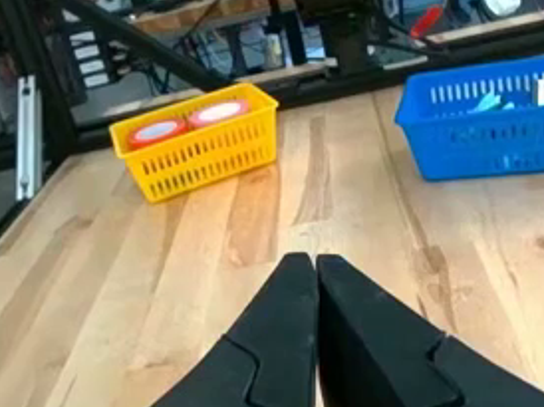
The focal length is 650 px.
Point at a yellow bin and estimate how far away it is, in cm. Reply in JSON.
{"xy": [231, 145], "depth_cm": 59.6}
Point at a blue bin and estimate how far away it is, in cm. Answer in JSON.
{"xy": [469, 143], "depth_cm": 47.5}
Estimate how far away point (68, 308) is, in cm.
46.5
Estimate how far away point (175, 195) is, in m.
0.60
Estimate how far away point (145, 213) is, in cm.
58.3
